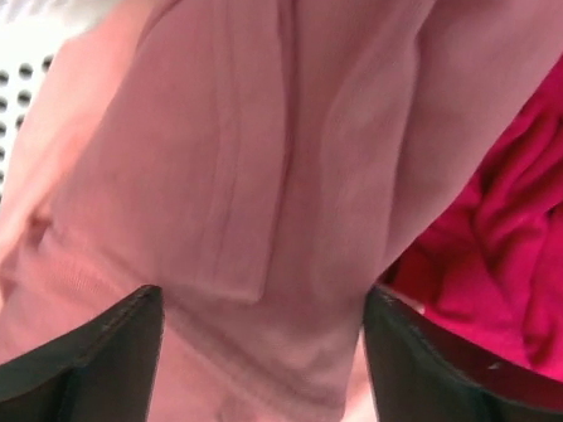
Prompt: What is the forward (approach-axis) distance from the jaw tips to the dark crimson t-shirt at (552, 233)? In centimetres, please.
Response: 3.0 centimetres

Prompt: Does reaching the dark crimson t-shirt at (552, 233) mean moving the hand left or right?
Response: Right

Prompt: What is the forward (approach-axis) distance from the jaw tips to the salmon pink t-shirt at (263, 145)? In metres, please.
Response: 0.020 metres

